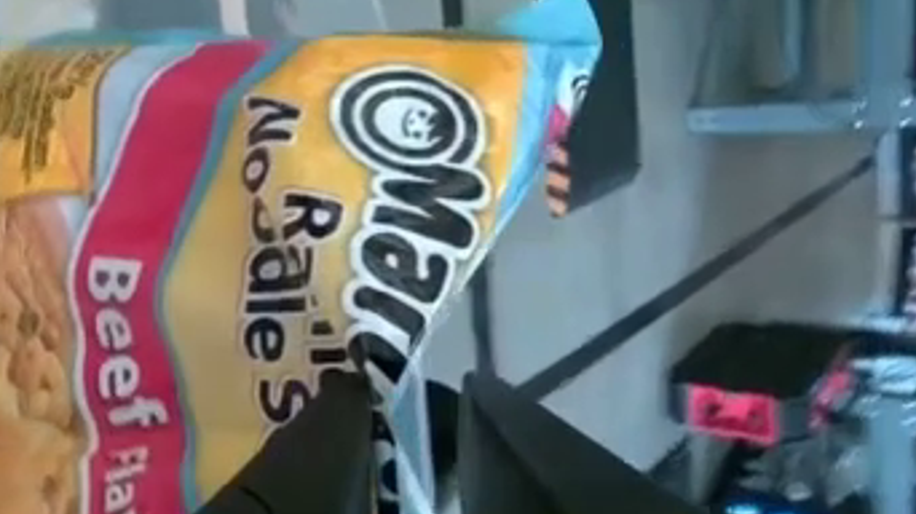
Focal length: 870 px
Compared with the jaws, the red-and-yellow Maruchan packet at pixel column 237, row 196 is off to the left.
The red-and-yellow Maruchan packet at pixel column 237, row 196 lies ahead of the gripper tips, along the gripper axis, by 0.023 meters.
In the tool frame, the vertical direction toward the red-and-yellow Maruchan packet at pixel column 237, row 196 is up.
